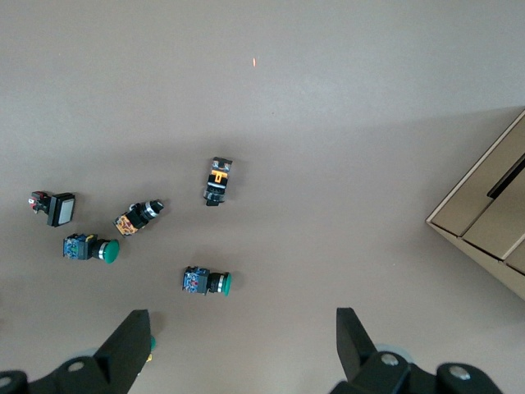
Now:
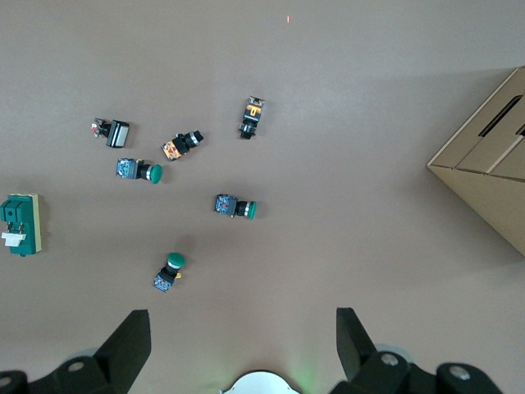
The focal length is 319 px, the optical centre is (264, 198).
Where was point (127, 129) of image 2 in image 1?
[72, 201]
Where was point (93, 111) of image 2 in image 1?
[30, 183]
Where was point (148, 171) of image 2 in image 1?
[100, 251]
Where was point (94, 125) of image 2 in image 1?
[31, 201]
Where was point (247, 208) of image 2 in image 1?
[220, 284]
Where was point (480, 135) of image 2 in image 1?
[489, 194]
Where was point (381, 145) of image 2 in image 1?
[373, 202]
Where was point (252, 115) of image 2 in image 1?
[217, 181]
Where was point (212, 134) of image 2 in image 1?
[174, 201]
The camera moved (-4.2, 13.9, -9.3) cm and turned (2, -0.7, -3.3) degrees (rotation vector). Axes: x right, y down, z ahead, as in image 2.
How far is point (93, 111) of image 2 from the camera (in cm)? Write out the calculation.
In image 1: (30, 183)
Lens distortion: small
With the camera's turn undone = (30, 183) rotated by (-2, 0.7, 3.3) degrees = (37, 181)
Parallax in y = 181 - 111 = 70 px
Pixels from centre = 181 - 198 = -17 px
Depth = (focal length × move down - pixels from centre × move ahead) / parallax = (319 × 13.9 - (-17) × (-9.3)) / 70 = (4434.1 - 158.1) / 70 = 4276 / 70 = 61.1 cm
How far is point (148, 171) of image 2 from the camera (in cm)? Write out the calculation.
In image 1: (100, 251)
Lens distortion: small
With the camera's turn undone = (100, 251) rotated by (-2, 0.7, 3.3) degrees = (101, 253)
Parallax in y = 253 - 171 = 82 px
Pixels from centre = 253 - 198 = 55 px
Depth = (focal length × move down - pixels from centre × move ahead) / parallax = (319 × 13.9 - 55 × (-9.3)) / 82 = (4434.1 - (-511.5)) / 82 = 4945.6 / 82 = 60.3 cm
